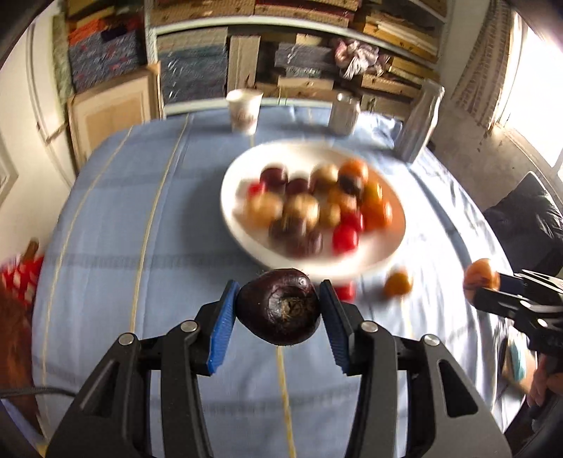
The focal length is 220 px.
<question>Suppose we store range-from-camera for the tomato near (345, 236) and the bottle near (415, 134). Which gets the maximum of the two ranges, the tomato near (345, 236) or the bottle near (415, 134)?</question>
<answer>The bottle</answer>
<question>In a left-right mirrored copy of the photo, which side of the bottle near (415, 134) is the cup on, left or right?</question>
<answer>Right</answer>
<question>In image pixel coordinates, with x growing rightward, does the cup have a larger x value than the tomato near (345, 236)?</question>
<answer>No</answer>
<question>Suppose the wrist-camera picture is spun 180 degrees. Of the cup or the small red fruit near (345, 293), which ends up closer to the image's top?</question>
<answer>The small red fruit</answer>
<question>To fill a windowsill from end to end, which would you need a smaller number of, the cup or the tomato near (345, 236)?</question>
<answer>The cup</answer>
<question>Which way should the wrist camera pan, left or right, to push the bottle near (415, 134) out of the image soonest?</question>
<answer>Left</answer>
